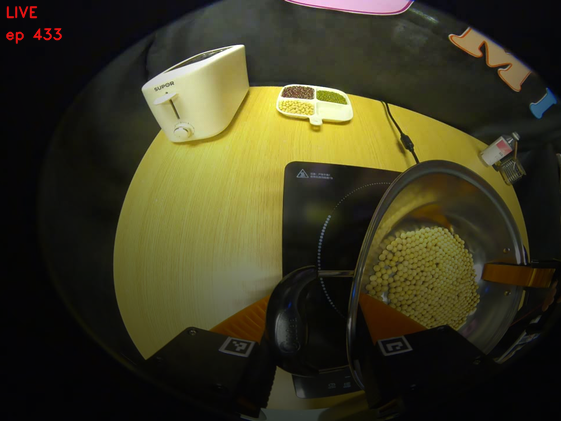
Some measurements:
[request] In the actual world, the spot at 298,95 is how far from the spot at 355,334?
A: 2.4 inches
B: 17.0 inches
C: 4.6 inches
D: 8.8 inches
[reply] B
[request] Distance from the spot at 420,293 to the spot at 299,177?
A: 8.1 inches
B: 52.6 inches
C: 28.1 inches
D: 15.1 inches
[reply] A
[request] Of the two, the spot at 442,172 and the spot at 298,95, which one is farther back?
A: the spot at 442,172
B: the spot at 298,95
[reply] B
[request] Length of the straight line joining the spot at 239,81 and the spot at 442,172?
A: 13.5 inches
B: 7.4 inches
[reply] A
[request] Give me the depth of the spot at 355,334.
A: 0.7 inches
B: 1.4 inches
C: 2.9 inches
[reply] C
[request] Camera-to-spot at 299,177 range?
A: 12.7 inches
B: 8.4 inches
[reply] B
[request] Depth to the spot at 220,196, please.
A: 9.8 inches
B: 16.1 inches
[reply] A
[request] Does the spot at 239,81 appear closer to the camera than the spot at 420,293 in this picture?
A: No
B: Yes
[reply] A
